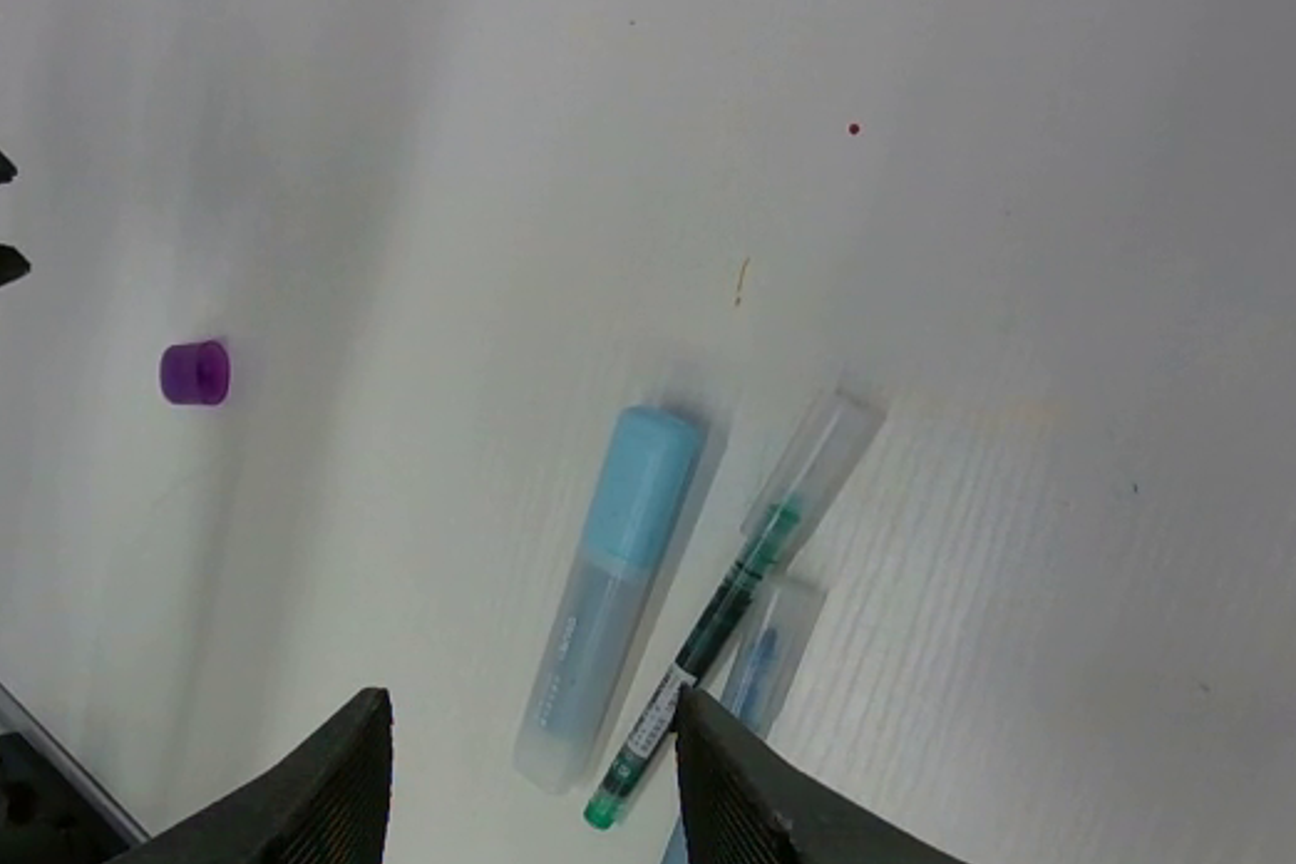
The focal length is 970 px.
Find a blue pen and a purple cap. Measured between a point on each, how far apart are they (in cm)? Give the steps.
Blue pen: at (788, 609), depth ≈ 25.5 cm
Purple cap: at (197, 363), depth ≈ 40.6 cm
Gap in the image plane ≈ 23.1 cm
Depth gap = 40.6 - 25.5 = 15.1 cm
Distance = √(gap in the image plane² + depth gap²) = √(23.1² + 15.1²) = 27.6 cm
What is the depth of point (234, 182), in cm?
40.5
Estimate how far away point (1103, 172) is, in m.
0.21
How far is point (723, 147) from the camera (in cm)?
26.5
